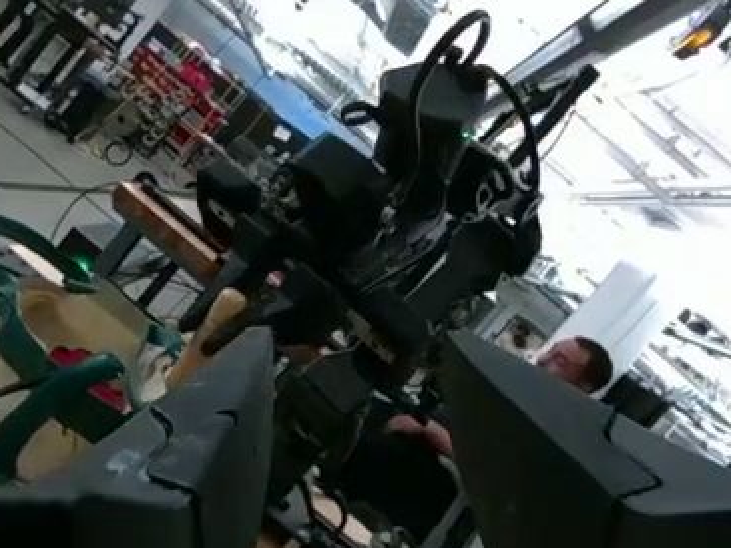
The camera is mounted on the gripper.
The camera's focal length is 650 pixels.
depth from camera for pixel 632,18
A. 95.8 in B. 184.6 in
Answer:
A
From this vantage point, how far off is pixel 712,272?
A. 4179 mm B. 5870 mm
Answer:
A
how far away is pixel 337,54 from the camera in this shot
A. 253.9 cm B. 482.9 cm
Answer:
B
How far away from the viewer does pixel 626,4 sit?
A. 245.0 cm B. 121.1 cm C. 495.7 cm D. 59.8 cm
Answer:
A
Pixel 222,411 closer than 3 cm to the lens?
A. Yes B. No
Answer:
B
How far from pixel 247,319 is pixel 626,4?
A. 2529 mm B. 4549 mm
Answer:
A
